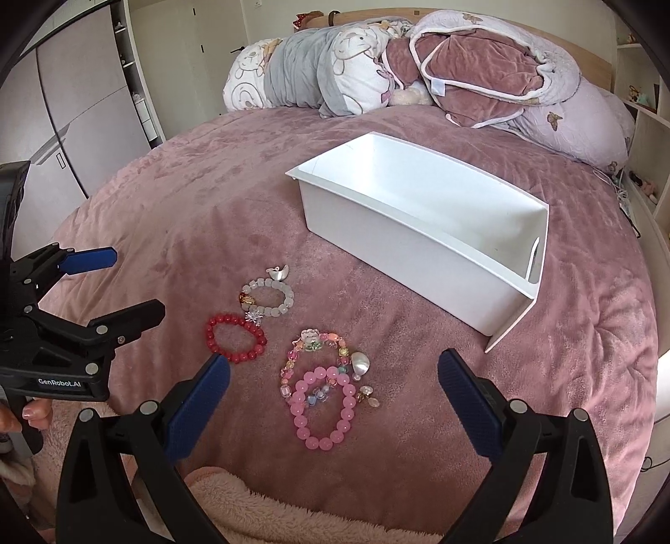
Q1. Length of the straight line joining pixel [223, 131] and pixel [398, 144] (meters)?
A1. 0.863 meters

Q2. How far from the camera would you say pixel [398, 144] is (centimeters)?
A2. 33.7 centimeters

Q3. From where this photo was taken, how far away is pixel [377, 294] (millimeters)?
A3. 291 millimeters

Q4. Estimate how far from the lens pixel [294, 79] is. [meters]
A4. 0.819 meters

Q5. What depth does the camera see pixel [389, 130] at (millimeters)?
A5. 542 millimeters

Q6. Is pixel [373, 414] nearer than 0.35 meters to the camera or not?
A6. yes

